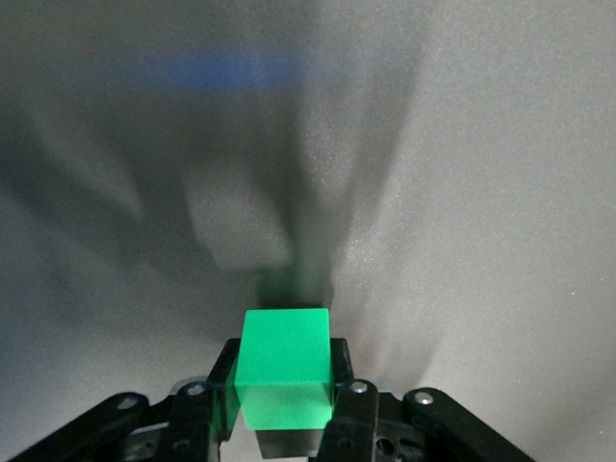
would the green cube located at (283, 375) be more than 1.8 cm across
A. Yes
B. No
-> A
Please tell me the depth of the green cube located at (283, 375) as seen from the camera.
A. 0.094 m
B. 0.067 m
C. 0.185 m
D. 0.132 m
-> D
